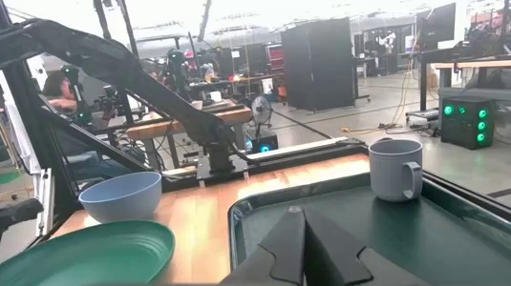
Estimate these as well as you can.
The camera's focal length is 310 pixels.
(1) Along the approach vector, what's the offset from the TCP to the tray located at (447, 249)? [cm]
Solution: 23.6
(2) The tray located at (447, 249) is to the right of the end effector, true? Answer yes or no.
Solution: Yes.
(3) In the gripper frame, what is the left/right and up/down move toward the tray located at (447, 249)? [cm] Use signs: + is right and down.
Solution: (21.1, 17.7)
